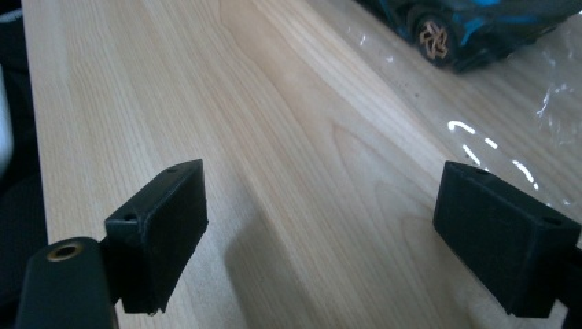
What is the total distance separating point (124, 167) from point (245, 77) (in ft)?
0.23

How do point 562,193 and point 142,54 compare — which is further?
point 142,54

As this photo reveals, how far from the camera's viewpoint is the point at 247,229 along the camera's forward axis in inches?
4.41

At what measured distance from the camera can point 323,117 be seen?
130mm

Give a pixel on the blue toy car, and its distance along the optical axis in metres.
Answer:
[474, 26], 0.108 metres

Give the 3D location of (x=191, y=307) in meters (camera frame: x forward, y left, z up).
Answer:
(0.102, 0.034, -0.049)

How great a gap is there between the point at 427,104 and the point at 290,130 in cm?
5.9

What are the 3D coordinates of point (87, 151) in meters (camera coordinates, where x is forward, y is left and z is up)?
(0.141, 0.097, 0.006)

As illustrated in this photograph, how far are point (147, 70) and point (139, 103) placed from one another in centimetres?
2.3

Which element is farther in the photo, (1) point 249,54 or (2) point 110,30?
(2) point 110,30

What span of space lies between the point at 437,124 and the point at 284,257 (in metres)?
0.08

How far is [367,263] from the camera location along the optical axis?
3.95 inches

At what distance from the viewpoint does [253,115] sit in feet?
0.45

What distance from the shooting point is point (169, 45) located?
6.64 inches

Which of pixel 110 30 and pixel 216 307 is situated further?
pixel 110 30

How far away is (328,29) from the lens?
15.6 centimetres

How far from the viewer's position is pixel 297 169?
121mm

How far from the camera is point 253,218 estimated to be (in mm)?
114
